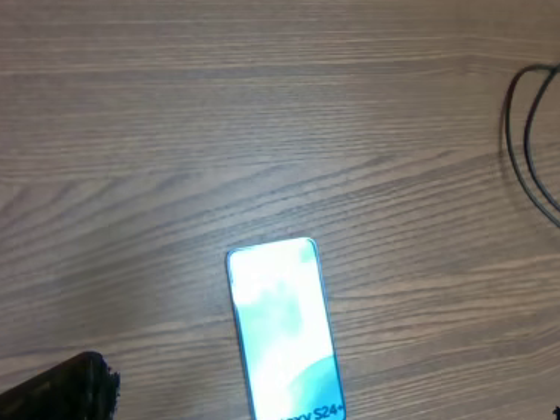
Of point <529, 273> and point <263, 303>, the one nearer the lens is point <263, 303>.
Of point <430, 8> and point <254, 302>, the more distant from the viewpoint is point <430, 8>.
Between point <453, 45> and point <260, 404>, the lens is nearest to point <260, 404>.
Measured point to point, point <529, 273> and point <260, 404> are 29.5cm apart.
The distance separating point <430, 8> and point <430, 269> is roughly 27.7cm.
From the viewpoint of this photo, point <430, 269> is 44.5cm away.
The distance separating point <453, 45> and point <254, 302> is roughly 33.7cm.
